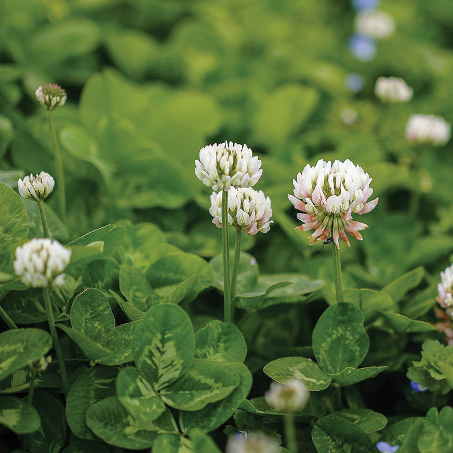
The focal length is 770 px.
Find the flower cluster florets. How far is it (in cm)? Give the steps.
Location: (332, 200)
Endpoints: (322, 239), (345, 160)
Size in pixels = sqrt((345 - 322)^2 + (239 - 160)^2) = 82 px
True size ≈ 2.2 cm
Depth = focal length * true size / size in pixels = 770 * 2.2 / 82 = 20.7 cm
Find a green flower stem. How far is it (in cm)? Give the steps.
Location: (225, 258)
Endpoints: (224, 190), (227, 321)
Size in pixels = sqrt((227 - 224)^2 + (321 - 190)^2) = 131 px
True size ≈ 3.5 cm
Depth = focal length * true size / size in pixels = 770 * 3.5 / 131 = 20.6 cm
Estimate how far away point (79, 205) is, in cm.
28.1
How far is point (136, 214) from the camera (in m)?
0.291
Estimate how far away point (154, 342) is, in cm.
19.8
